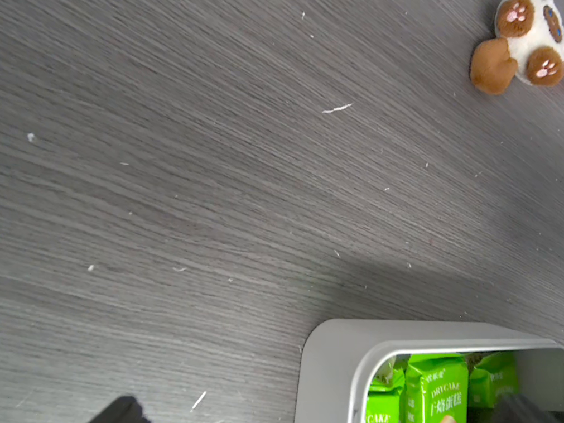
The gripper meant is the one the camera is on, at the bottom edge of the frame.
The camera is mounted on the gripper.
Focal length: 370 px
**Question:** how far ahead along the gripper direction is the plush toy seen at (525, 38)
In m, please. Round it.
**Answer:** Looks like 0.26 m.

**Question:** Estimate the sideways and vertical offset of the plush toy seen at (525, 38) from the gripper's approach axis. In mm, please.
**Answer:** Move the gripper 174 mm right and 67 mm up.

